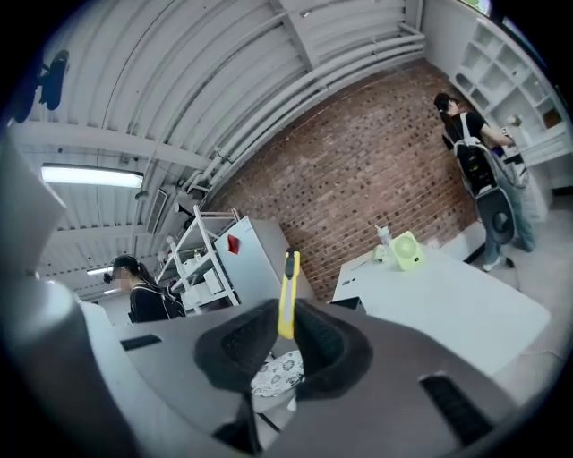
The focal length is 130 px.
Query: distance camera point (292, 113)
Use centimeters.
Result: I'd estimate 133.6 cm.
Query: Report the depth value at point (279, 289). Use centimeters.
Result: Depth: 103.4 cm.
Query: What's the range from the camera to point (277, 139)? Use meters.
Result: Its depth is about 1.624 m.
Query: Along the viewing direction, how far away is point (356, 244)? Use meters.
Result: The depth is 1.342 m.
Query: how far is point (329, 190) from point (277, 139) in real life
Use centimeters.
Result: I'd say 99.9 cm.
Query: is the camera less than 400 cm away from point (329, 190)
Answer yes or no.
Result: Yes.
